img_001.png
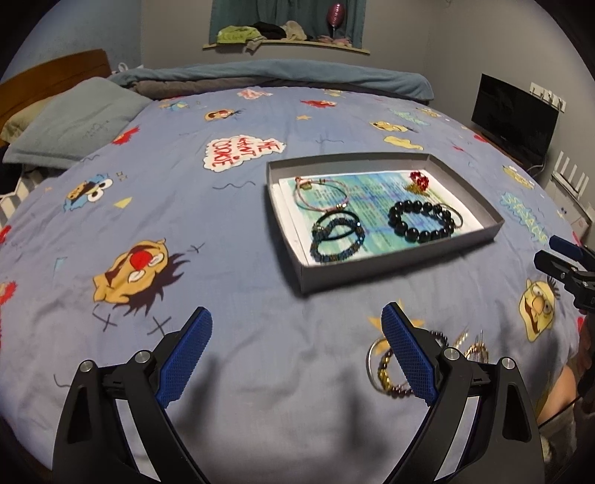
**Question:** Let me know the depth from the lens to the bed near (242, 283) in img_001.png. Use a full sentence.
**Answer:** The depth at the bed near (242, 283) in img_001.png is 0.194 m.

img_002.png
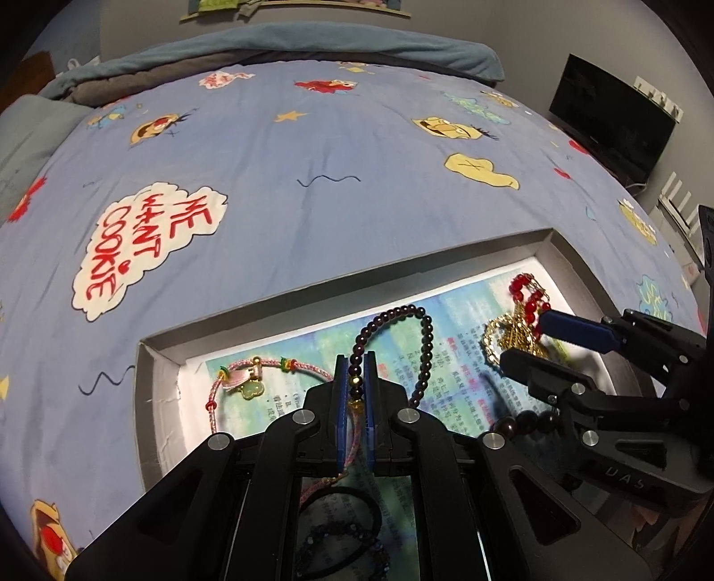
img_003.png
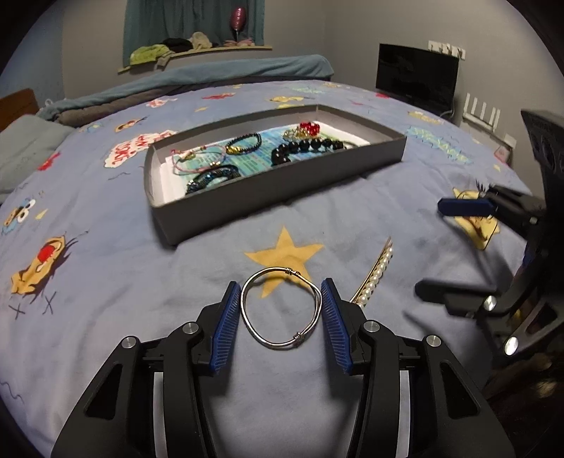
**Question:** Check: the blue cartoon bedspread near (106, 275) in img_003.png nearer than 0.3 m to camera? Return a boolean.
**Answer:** true

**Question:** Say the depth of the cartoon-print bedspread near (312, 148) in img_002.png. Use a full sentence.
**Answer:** Looking through the camera, the cartoon-print bedspread near (312, 148) in img_002.png is about 0.270 m away.

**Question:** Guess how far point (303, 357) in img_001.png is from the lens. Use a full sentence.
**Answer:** By my estimate, point (303, 357) in img_001.png is 0.152 m from the camera.

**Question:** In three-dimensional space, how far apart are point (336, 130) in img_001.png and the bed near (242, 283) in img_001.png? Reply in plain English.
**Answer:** Straight-line distance, point (336, 130) in img_001.png to the bed near (242, 283) in img_001.png: 0.438 m.

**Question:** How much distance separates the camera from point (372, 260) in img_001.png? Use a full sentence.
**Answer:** From where the picture was taken, point (372, 260) in img_001.png is about 0.180 m away.

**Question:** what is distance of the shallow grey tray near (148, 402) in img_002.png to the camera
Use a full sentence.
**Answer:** In camera coordinates, the shallow grey tray near (148, 402) in img_002.png has a depth of 0.096 m.

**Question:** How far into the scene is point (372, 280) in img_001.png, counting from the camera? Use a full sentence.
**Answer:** From where the picture was taken, point (372, 280) in img_001.png is about 0.199 m away.

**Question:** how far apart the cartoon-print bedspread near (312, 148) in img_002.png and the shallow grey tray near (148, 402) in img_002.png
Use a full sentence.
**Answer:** As the crow flies, the cartoon-print bedspread near (312, 148) in img_002.png to the shallow grey tray near (148, 402) in img_002.png is 0.280 m.

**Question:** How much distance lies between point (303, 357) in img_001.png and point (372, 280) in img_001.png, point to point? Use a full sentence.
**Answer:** The Euclidean distance from point (303, 357) in img_001.png to point (372, 280) in img_001.png measures 0.093 m.

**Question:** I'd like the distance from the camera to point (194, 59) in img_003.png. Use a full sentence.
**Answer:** The distance between the lens and point (194, 59) in img_003.png is 1.515 m.

